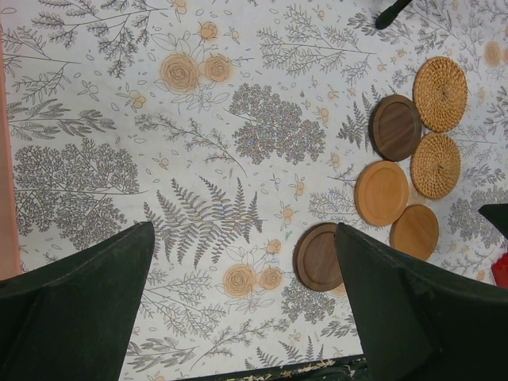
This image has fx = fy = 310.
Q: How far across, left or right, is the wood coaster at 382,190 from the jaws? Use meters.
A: right by 0.183 m
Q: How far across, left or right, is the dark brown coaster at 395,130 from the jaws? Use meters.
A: right by 0.201 m
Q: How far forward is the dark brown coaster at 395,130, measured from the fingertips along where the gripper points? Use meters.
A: 0.254 m
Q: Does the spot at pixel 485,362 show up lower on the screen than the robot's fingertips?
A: yes
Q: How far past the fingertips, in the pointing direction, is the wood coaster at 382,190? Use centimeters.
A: 19.2 cm
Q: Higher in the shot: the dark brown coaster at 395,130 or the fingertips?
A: the dark brown coaster at 395,130
